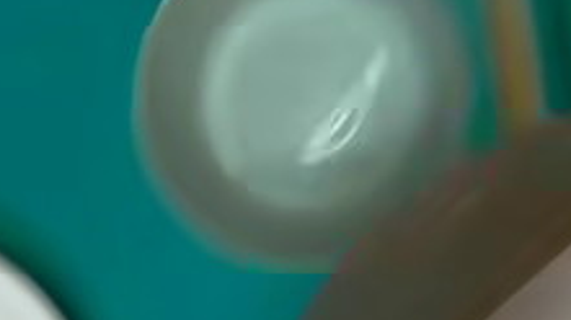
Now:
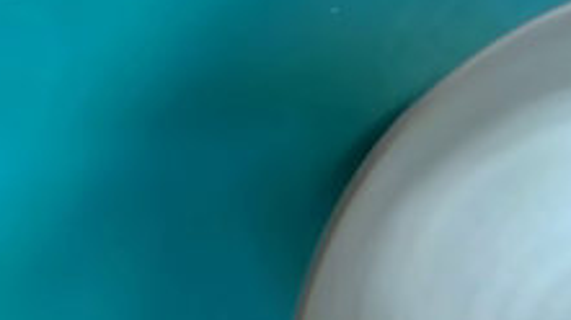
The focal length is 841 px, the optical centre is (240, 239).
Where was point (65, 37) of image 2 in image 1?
out of view
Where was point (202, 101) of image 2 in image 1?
[129, 8]
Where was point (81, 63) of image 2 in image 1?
out of view
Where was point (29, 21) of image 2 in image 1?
out of view
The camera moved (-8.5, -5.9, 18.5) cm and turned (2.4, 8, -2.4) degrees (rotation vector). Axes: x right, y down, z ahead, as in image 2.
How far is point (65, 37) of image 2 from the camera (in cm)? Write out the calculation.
Match in image 1: out of view, so can't triangulate
Estimated depth ≈ 16.6 cm
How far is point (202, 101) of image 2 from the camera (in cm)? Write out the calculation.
Match in image 1: (129, 8)
Lens distortion: small
Corrected for the turn = (129, 8) rotated by (-2.4, -8, 2.4) degrees = (18, 33)
Disparity in x = 18 - 202 = -184 px
Pixels from centre = 18 - 240 = -222 px
Depth = (focal length * move right - pixels from centre * move ahead) / disparity = (841 * (-8.5) - (-222) * 18.5) / (-184) = (-7148.5 - (-4107)) / (-184) = -3041.5 / (-184) = 16.5 cm
